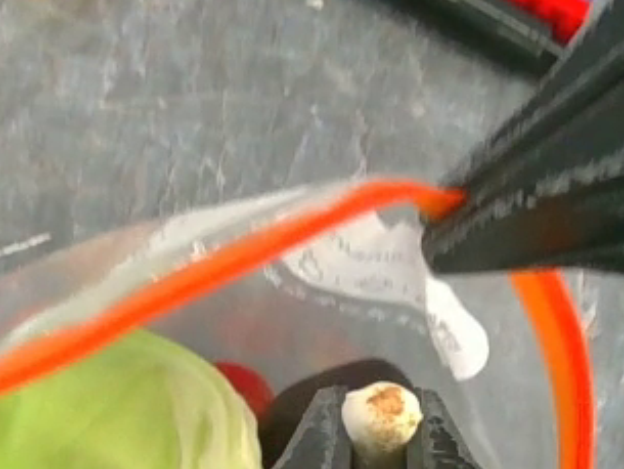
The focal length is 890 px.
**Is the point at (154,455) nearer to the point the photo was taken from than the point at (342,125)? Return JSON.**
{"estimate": true}

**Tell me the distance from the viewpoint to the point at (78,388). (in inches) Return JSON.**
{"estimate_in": 8.6}

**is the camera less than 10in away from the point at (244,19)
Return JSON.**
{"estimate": false}

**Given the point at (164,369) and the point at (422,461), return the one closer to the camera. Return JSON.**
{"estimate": "point at (422,461)"}

